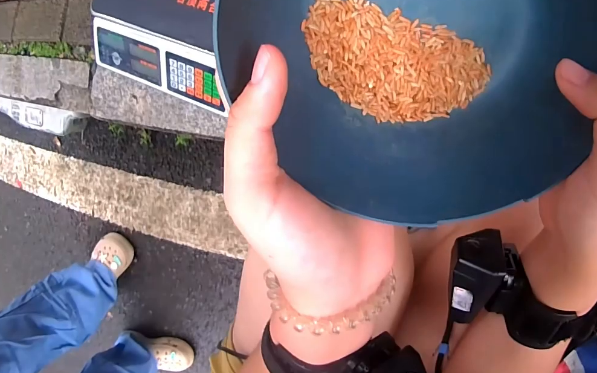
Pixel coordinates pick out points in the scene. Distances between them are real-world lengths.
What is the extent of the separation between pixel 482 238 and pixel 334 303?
101 millimetres

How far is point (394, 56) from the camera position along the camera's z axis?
17.1 centimetres

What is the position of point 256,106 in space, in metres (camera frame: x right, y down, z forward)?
(-0.014, -0.026, 0.121)

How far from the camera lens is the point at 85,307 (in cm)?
76.3

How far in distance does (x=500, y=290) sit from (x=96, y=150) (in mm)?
994

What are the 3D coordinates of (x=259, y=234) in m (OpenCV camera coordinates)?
(-0.014, 0.017, 0.132)

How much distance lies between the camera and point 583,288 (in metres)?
0.144

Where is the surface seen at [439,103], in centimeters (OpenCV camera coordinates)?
(7.4, -4.3, 18.2)

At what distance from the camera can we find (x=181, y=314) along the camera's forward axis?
0.936m

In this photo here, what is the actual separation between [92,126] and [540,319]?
1.035m

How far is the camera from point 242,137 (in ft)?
0.407

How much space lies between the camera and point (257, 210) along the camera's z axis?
129 mm

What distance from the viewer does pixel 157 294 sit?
0.943 meters

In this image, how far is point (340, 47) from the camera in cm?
17.3

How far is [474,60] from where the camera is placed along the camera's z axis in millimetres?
165
